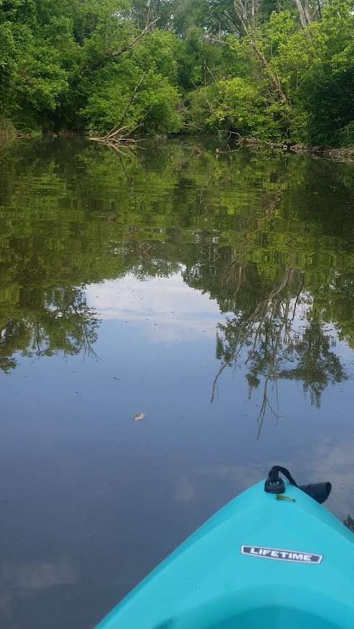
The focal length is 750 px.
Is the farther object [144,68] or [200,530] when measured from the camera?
[144,68]

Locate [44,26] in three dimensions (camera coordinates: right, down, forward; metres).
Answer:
(-5.13, -11.18, 27.91)

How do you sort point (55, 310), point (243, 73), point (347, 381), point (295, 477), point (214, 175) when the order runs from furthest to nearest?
point (243, 73), point (214, 175), point (55, 310), point (347, 381), point (295, 477)

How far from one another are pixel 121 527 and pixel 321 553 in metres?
0.86

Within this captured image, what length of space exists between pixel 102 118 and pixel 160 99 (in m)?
2.87

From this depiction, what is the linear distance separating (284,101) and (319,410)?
2684cm

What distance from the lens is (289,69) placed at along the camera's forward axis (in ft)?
95.3

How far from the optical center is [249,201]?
459 inches

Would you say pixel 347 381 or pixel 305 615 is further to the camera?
pixel 347 381

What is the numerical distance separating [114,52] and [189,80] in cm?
1853

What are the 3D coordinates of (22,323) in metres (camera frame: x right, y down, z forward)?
(-1.03, 0.05, 5.01)

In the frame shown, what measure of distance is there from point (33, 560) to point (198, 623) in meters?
0.77

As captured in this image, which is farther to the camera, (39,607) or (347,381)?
(347,381)

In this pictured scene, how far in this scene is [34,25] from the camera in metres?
27.4

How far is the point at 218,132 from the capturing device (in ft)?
127

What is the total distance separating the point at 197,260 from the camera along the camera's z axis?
7.27 meters

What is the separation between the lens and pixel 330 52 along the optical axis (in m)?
25.5

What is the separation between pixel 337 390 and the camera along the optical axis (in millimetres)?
4240

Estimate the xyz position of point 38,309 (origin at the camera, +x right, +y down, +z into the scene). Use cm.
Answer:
(-98, -4, 528)

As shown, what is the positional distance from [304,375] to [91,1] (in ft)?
95.4

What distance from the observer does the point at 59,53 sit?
28014mm

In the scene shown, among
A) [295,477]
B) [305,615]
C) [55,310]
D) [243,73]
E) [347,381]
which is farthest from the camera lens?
[243,73]

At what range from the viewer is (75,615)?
7.65 ft
